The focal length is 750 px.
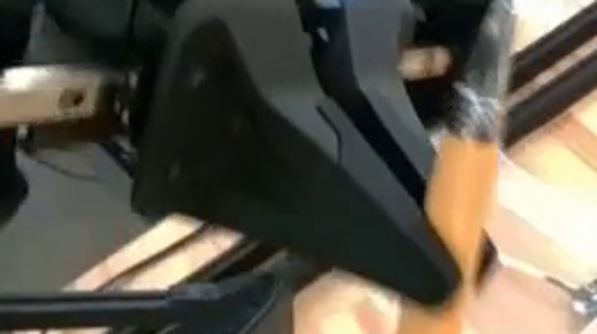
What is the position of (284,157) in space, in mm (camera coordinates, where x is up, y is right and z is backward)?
(2, -2, -171)

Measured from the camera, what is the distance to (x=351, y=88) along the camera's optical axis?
18.6 centimetres

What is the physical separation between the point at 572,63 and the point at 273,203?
19.99 inches

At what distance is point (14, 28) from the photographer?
0.158 m

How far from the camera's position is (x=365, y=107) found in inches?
7.21

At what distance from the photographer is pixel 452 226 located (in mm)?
154

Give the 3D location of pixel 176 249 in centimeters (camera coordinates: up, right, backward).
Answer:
(-7.7, -11.0, -72.4)

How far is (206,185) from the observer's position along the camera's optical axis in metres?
0.187

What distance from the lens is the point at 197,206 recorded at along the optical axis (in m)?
0.190

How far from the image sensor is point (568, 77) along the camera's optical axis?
23.86 inches

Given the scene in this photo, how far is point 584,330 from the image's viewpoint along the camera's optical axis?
0.462m

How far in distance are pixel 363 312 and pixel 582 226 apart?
0.575 ft

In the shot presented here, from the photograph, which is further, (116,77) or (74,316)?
(74,316)

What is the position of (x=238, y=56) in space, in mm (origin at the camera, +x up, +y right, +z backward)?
(24, -12, -166)

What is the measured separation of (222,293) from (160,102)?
1.469 ft

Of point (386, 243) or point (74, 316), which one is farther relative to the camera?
point (74, 316)

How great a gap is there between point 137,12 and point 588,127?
479 millimetres

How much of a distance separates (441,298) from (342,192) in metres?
0.031

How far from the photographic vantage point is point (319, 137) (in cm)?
16.5

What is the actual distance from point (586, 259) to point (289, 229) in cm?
38.1

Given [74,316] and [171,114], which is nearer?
[171,114]
